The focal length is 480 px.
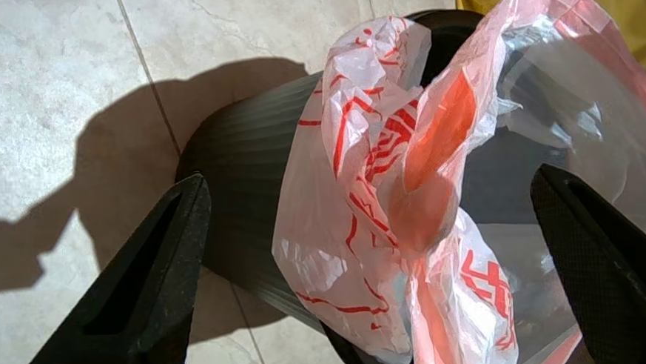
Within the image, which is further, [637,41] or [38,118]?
[637,41]

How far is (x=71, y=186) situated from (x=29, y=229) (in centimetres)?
4.9

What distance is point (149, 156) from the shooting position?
46.6 cm

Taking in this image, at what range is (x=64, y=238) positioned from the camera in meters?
0.421

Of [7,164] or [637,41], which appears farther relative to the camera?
[637,41]

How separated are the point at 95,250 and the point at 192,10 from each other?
25.7 cm

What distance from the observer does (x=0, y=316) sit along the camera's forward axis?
0.392 metres

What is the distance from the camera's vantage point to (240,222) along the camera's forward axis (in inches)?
14.82

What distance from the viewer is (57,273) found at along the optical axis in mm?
418

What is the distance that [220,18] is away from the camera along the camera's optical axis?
51.9cm

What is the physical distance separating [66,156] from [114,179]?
44mm

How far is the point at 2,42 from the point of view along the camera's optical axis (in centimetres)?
39.6

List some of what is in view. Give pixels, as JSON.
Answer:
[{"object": "new bag", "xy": [371, 230]}]

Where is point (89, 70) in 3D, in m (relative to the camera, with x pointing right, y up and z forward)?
(-0.209, 0.099, 0.435)

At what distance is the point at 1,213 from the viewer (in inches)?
15.50

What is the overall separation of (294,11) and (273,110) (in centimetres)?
25.2

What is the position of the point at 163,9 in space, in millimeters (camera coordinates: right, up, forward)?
(-159, 170, 485)
